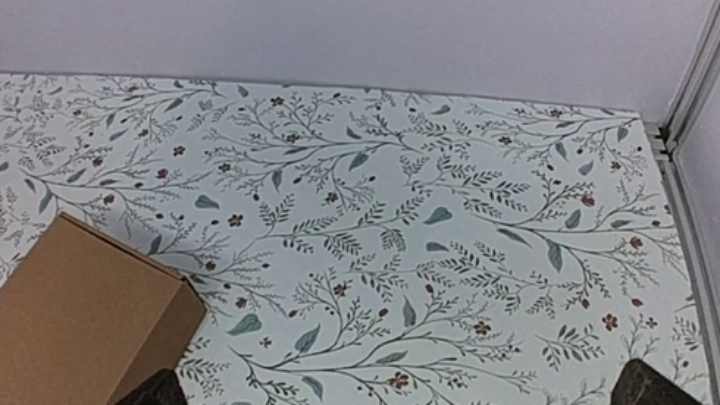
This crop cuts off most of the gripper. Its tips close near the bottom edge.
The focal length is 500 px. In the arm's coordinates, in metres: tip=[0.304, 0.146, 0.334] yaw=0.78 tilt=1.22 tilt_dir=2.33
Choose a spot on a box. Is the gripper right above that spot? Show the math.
Box: at (88, 317)
Where the gripper would land: below the image
Gap right in the image ≈ -0.250 m
Gap up in the image ≈ 0.125 m
Image right, in the arm's axes = (cos(yaw), sin(yaw)) = (cos(0.78), sin(0.78)) = (0.711, 0.703)
Image up, in the arm's axes = (-sin(yaw), cos(yaw)) = (-0.703, 0.711)
Move = gap right * image right + gap up * image up = -0.250 * (0.711, 0.703) + 0.125 * (-0.703, 0.711) = (-0.266, -0.087) m
New position = tip + move = (0.304, 0.146) + (-0.266, -0.087) = (0.038, 0.059) m
Distance to move = sqrt((-0.266)^2 + (-0.087)^2) = 0.280 m
Lined up (within 0.02 m)? 0.280 >= 0.02, so no
